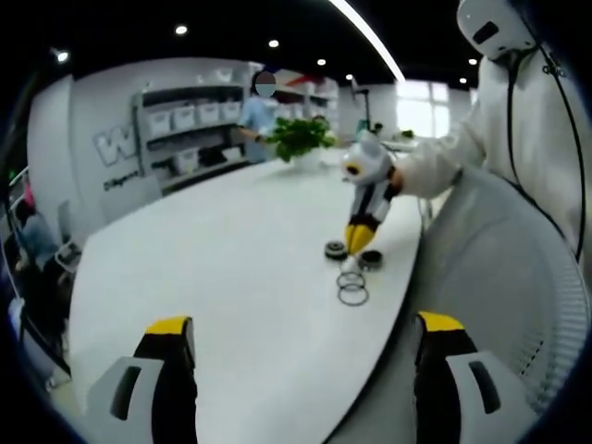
Now find how far pixel x=369, y=318 is from pixel x=364, y=122. Use m.
=> 2.196 metres
So is pixel x=364, y=122 further from the camera than 1 metre, would you say? Yes or no?
=> Yes
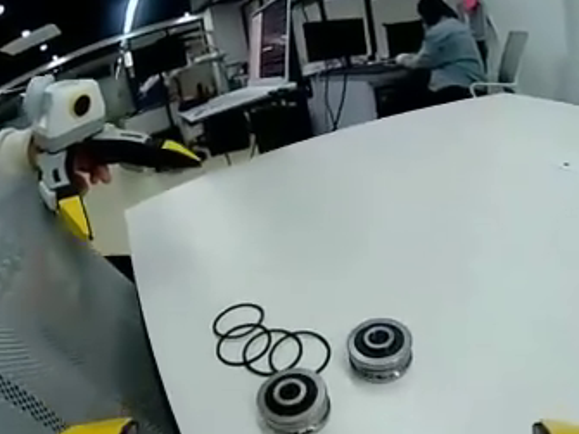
Now find how far pixel x=147, y=33 is from the wheels at pixel x=379, y=346. Use m.
=> 5.585 metres
So is pixel x=500, y=178 further from the camera than 0.6 metres, would you say? Yes or no?
=> No
